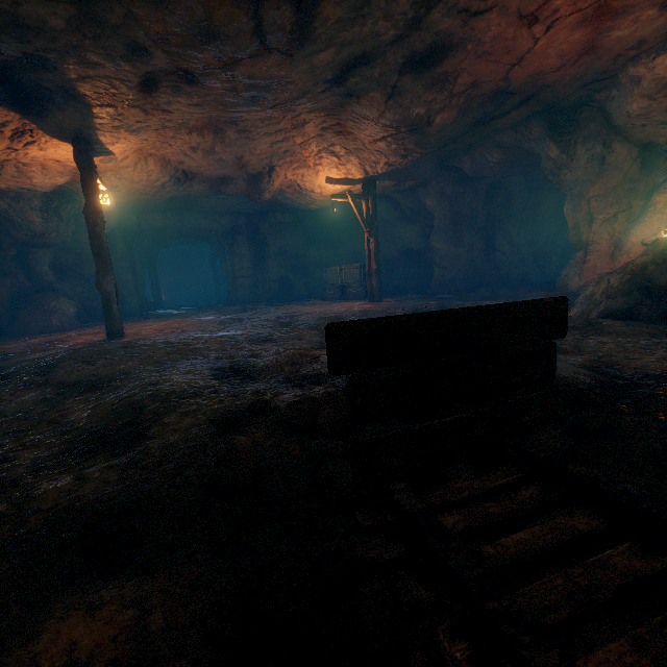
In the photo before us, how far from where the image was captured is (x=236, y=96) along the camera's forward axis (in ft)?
22.3

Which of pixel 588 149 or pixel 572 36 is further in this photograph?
pixel 588 149

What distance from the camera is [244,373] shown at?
3.74 m

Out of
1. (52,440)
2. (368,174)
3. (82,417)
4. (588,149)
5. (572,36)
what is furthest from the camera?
(368,174)

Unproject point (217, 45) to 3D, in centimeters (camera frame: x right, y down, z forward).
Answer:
(-170, -422, 489)

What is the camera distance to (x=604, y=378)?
2789mm

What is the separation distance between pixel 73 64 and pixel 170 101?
185 centimetres

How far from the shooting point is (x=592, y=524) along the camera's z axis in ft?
3.91

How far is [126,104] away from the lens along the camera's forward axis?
270 inches

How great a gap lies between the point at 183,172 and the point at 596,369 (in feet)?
43.5

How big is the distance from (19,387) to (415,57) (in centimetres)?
806

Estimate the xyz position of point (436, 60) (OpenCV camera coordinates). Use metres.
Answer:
(1.92, -5.09, 6.23)

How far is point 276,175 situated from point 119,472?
12.2 metres

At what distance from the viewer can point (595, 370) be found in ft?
10.1

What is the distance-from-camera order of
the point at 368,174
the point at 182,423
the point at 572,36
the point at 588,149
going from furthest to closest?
the point at 368,174 > the point at 588,149 > the point at 572,36 > the point at 182,423

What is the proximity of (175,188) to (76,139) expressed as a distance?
473 centimetres

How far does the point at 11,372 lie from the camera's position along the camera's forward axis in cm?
462

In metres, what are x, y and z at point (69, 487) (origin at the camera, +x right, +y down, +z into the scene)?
(-1.32, 0.77, 1.66)

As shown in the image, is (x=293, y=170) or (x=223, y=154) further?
(x=293, y=170)

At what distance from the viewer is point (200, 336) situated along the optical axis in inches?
271

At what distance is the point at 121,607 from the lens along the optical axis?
3.33 feet

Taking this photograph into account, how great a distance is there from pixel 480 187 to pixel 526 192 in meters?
2.47

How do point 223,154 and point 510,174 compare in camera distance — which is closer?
point 223,154
